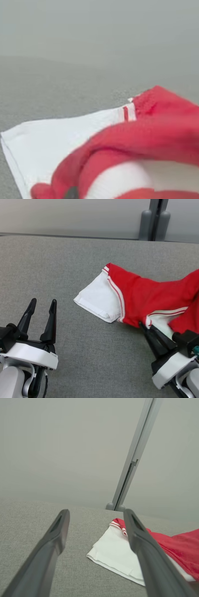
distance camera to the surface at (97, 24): 82 centimetres
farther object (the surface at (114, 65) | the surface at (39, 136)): the surface at (114, 65)
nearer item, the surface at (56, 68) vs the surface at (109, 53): the surface at (56, 68)
